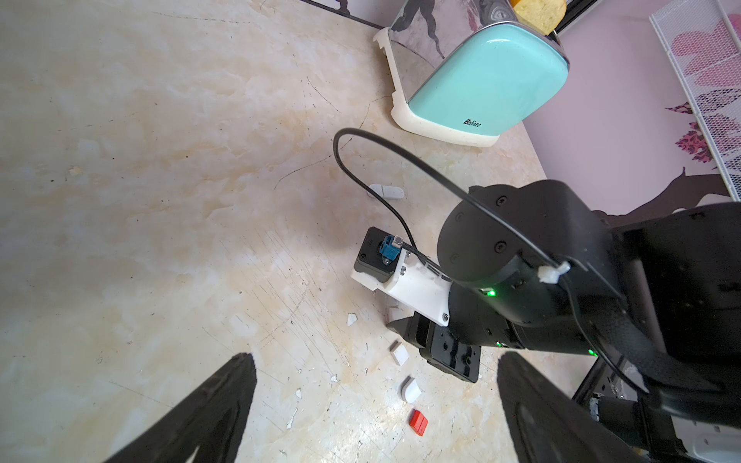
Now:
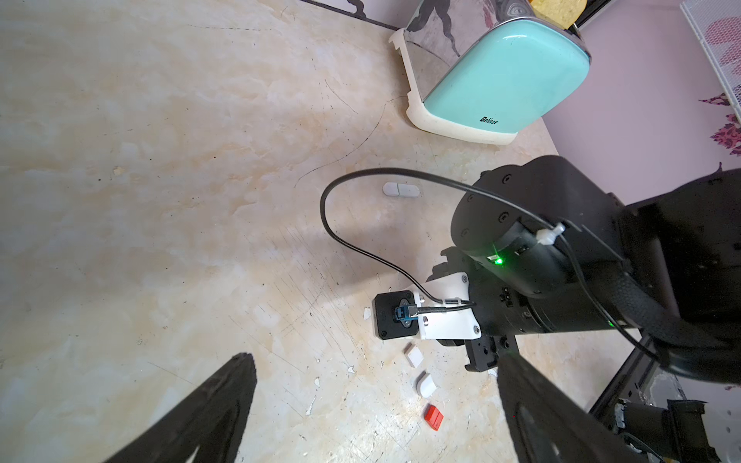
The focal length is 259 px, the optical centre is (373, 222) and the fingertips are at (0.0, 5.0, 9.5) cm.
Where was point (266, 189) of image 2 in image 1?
[243, 191]
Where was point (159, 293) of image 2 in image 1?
[123, 305]
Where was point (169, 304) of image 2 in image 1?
[134, 317]
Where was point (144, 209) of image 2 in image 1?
[105, 213]
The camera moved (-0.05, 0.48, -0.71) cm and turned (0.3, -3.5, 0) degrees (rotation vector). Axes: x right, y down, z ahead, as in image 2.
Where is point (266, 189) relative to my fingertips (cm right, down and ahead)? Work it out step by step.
In image 1: (243, 191)
Lens distortion: small
Corrected for the turn = (243, 191) rotated by (-0.3, 3.5, 0) degrees = (262, 193)
Parallax in x = 262 - 266 = -4 px, too small to triangulate
Depth ~ 27.9 cm
Right of the camera ~ -11.5 cm
Down from the camera ~ -3.3 cm
Offset = (right, down, depth) - fingertips = (-11.5, -3.3, 27.9) - (0.0, 5.0, 9.5) = (-11.5, -8.3, 18.4) cm
If I closed now, would that point be between the fingertips? no
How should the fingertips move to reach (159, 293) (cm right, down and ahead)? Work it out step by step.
In image 1: (123, 305)
Lens distortion: small
Corrected for the turn = (123, 305) rotated by (-0.3, 3.5, 0) degrees = (152, 302)
Parallax in y = 302 - 293 = 9 px, too small to triangulate
Depth ~ 21.1 cm
Right of the camera ~ -17.4 cm
Down from the camera ~ 5.5 cm
Offset = (right, down, depth) - fingertips = (-17.4, 5.5, 21.1) - (0.0, 5.0, 9.5) = (-17.4, 0.5, 11.6) cm
If I closed now, would that point be between the fingertips? no
